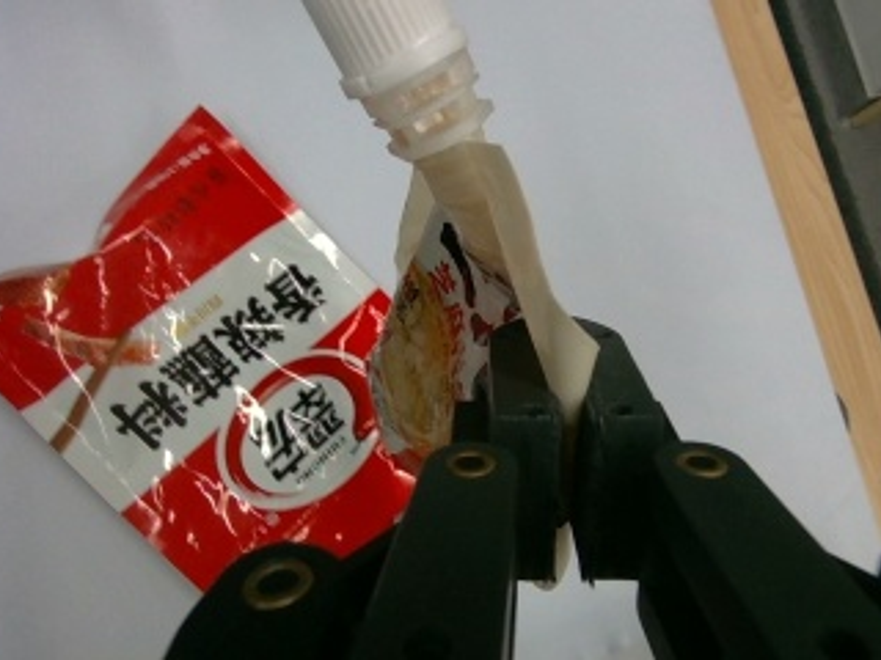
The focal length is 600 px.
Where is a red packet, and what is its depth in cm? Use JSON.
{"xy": [172, 350], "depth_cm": 27.2}
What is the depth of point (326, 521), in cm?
27.6
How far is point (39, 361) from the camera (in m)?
0.249
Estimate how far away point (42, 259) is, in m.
0.273
